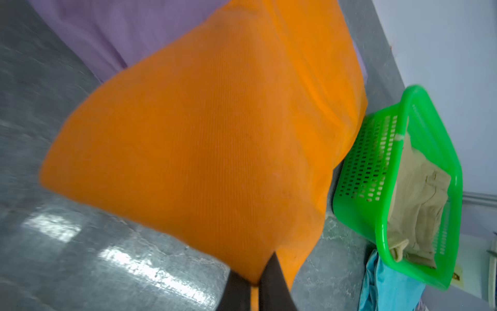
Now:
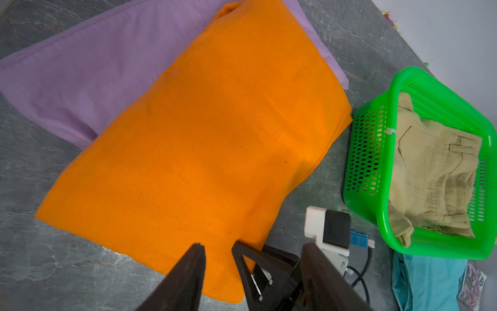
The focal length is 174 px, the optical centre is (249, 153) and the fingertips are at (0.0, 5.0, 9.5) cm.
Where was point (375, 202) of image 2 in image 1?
[374, 209]
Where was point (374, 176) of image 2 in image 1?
[374, 183]
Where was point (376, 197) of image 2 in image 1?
[375, 204]
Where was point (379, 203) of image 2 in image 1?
[380, 209]
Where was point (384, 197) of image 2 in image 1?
[385, 204]
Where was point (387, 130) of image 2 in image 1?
[396, 137]
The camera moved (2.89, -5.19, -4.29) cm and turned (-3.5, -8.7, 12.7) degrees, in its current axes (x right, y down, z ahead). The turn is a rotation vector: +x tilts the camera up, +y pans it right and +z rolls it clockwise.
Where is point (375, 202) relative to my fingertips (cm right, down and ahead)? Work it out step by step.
Same point in image 1: (374, 209)
Lens distortion: small
Without the rotation = (374, 209) rotated by (3.5, 8.7, -12.7) degrees = (427, 169)
Shift in x = 427 - 375 = 52 px
Pixels from centre = 427 - 249 = 178 px
Depth = (focal length * move right - pixels from centre * move ahead) / shift = (174 * 2.89 - 178 * (-4.29)) / 52 = (502.86 - (-763.62)) / 52 = 1266.48 / 52 = 24.4 cm
Right of the camera ≈ 17.8 cm
Down from the camera ≈ 6.5 cm
From the fingertips = (right, down, depth) - fingertips = (17.8, 6.5, 24.4) - (0.0, 5.0, 9.5) = (17.8, 1.5, 14.9) cm
Between the fingers? no
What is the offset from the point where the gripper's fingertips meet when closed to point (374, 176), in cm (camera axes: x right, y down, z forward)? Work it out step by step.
Same point in image 1: (374, 183)
Lens distortion: small
Without the rotation = (374, 183) rotated by (3.5, 8.7, -12.7) degrees = (422, 141)
Shift in x = 422 - 374 = 48 px
Pixels from centre = 422 - 249 = 173 px
Depth = (focal length * move right - pixels from centre * move ahead) / shift = (174 * 2.89 - 173 * (-4.29)) / 48 = (502.86 - (-742.17)) / 48 = 1245.03 / 48 = 25.9 cm
Right of the camera ≈ 18.7 cm
Down from the camera ≈ 3.2 cm
From the fingertips = (right, down, depth) - fingertips = (18.7, 3.2, 25.9) - (0.0, 5.0, 9.5) = (18.7, -1.8, 16.4) cm
Between the fingers? no
